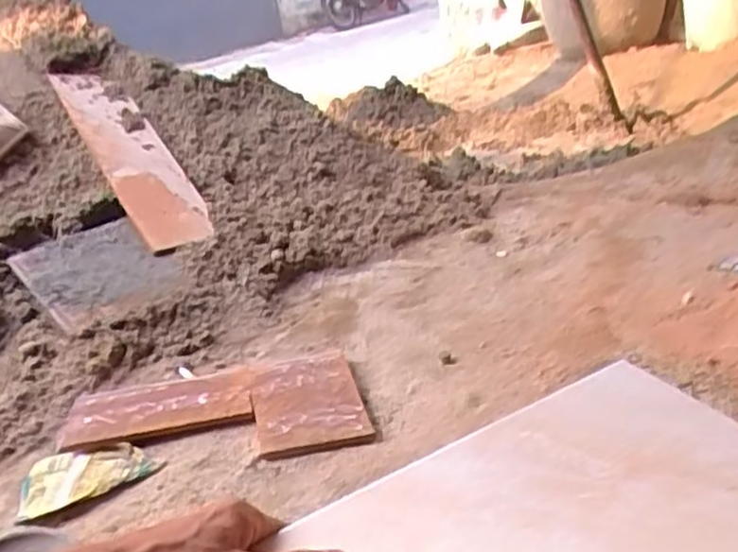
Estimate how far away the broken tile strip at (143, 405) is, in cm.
77.8
